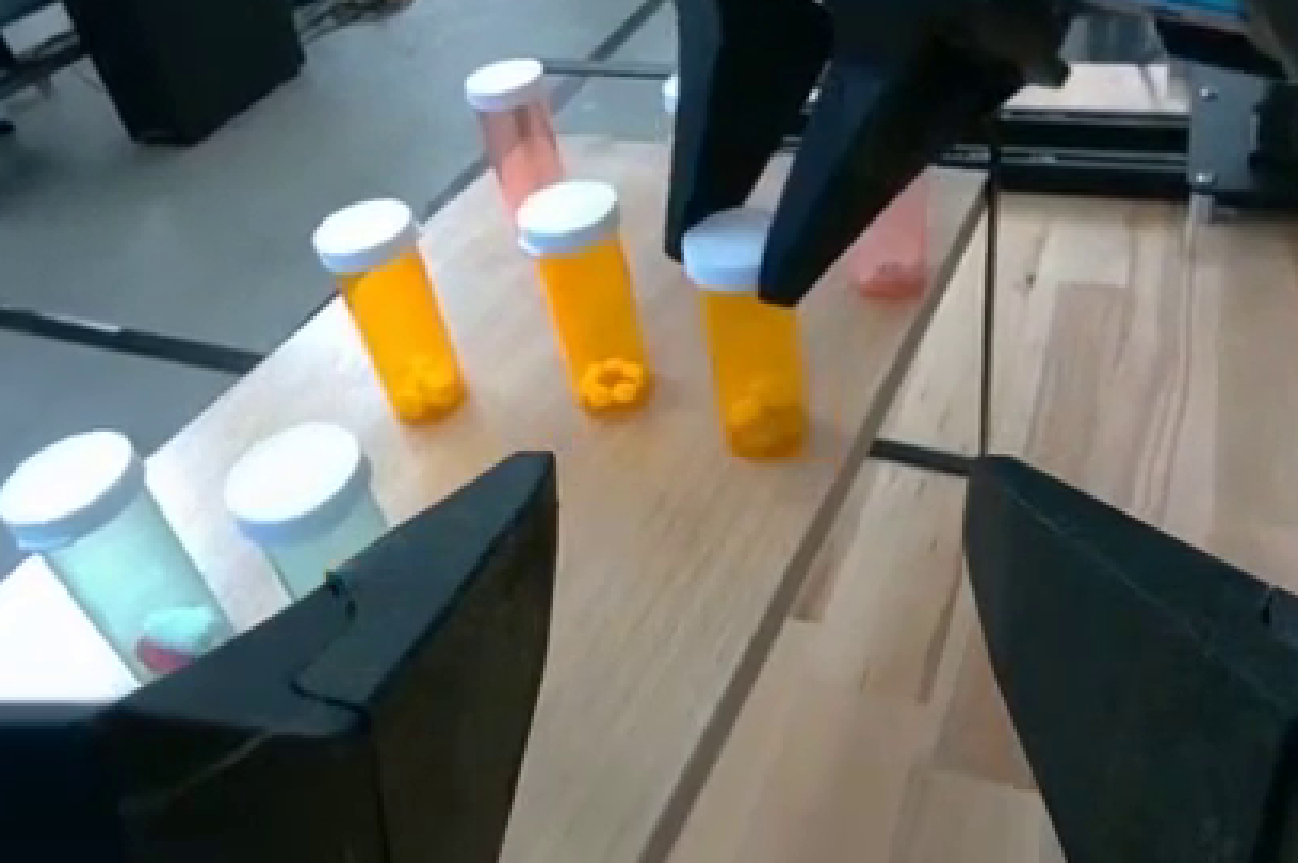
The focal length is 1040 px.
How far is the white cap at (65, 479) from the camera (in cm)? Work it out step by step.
Real span ~ 2.0 cm
Edge pixels: (47, 449), (95, 529)
Apparent span = sqrt((95 - 47)**2 + (529 - 449)**2) = 93 px
Depth = focal length * real span / apparent span = 1040 * 2.0 / 93 = 22.4 cm
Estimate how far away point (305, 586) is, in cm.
21.3
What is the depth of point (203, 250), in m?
2.588
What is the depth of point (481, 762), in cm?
7.8
